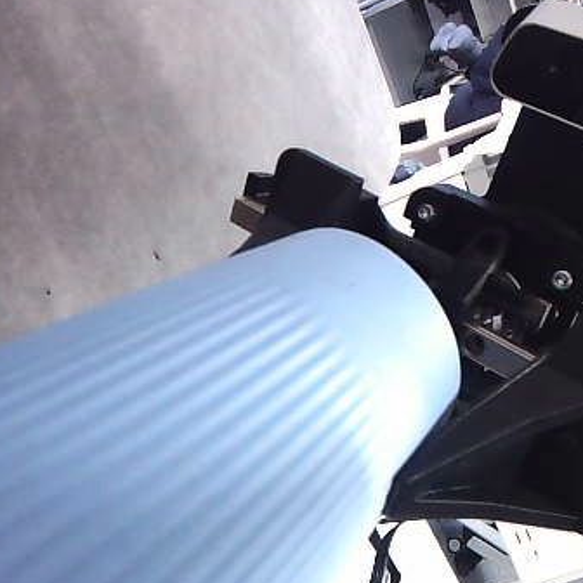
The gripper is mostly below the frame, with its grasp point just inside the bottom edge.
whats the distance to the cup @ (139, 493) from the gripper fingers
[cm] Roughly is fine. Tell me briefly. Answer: It's 5 cm.
